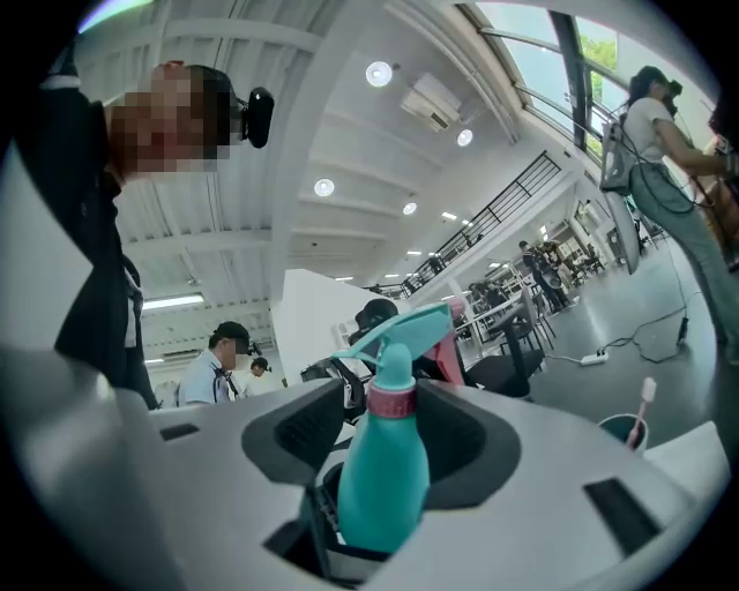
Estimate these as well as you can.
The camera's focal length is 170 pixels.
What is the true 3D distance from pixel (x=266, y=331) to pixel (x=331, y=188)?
13.8 feet

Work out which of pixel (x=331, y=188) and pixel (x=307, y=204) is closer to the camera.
pixel (x=331, y=188)

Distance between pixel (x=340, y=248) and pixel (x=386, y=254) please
7.0 feet

